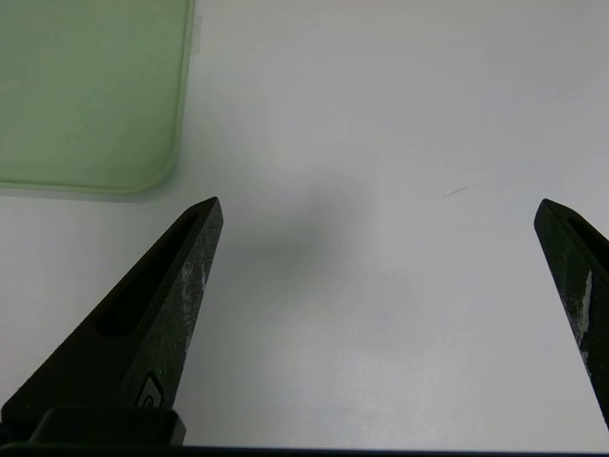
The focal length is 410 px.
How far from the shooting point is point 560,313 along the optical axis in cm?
28.4

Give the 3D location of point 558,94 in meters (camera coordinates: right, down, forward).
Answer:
(0.203, -0.107, 0.311)

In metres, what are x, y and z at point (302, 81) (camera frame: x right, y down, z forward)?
(0.000, -0.109, 0.306)

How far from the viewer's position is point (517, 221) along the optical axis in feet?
0.964

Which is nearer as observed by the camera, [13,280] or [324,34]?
[13,280]

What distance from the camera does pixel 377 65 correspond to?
12.20 inches

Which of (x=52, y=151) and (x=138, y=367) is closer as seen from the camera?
(x=138, y=367)

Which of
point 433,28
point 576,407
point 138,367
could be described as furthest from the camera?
point 433,28

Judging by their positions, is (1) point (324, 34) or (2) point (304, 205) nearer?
(2) point (304, 205)

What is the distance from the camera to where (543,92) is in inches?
12.23

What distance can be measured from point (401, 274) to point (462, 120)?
0.128m

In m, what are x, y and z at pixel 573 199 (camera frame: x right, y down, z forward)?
(0.207, -0.022, 0.298)

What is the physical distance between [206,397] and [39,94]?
23.4 cm

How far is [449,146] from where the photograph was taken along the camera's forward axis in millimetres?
301

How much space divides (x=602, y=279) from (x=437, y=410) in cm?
22.4

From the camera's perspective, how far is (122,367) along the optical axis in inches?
2.72

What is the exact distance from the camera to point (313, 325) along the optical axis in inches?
11.01

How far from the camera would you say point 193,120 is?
299 millimetres

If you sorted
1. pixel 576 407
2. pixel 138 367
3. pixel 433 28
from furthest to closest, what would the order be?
pixel 433 28 → pixel 576 407 → pixel 138 367

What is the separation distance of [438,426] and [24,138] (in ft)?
1.115

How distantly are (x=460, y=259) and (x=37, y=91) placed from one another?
0.317m

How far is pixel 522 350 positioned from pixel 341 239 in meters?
0.152

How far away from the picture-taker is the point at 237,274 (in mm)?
284
